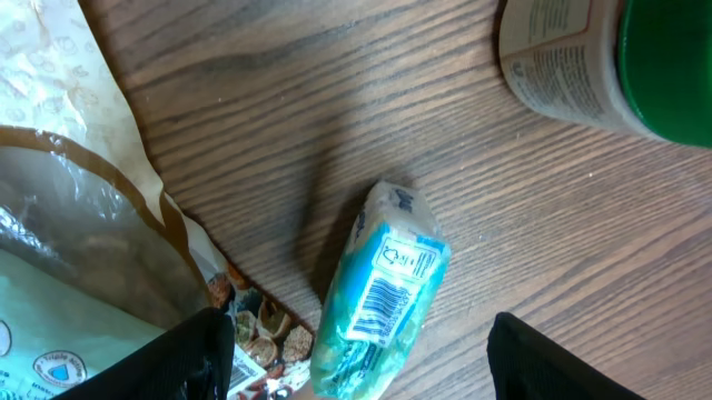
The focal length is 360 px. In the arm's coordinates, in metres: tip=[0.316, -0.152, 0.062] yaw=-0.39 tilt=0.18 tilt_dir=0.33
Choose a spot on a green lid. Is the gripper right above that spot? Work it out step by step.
Green lid: pixel (665, 26)
Where the gripper would land: (344, 278)
Offset right in the image ≈ 0.065 m
Offset up in the image ≈ 0.074 m
Image right, in the arm's axes = (cos(yaw), sin(yaw)) = (cos(-0.39), sin(-0.39)) = (0.925, -0.380)
Image up, in the arm's axes = (-sin(yaw), cos(yaw)) = (0.380, 0.925)
Move = offset right * image right + offset up * image up = 0.065 * (0.925, -0.380) + 0.074 * (0.380, 0.925) = (0.088, 0.044) m
Target = tip + move = (0.316, -0.152) + (0.088, 0.044) = (0.404, -0.108) m
Length of the move = sqrt(0.088^2 + 0.044^2) = 0.098 m
Lined up (within 0.02 m)? 0.098 >= 0.02, so no
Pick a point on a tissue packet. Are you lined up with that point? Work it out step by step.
Tissue packet: pixel (394, 261)
Where the gripper would land: (344, 278)
Offset right in the image ≈ 0.016 m
Offset up in the image ≈ 0.010 m
Image right, in the arm's axes = (cos(yaw), sin(yaw)) = (cos(-0.39), sin(-0.39)) = (0.925, -0.380)
Image up, in the arm's axes = (-sin(yaw), cos(yaw)) = (0.380, 0.925)
Move = offset right * image right + offset up * image up = 0.016 * (0.925, -0.380) + 0.010 * (0.380, 0.925) = (0.019, 0.003) m
Target = tip + move = (0.316, -0.152) + (0.019, 0.003) = (0.335, -0.149) m
Length of the move = sqrt(0.019^2 + 0.003^2) = 0.019 m
Lined up (within 0.02 m)? 0.019 < 0.02, so yes
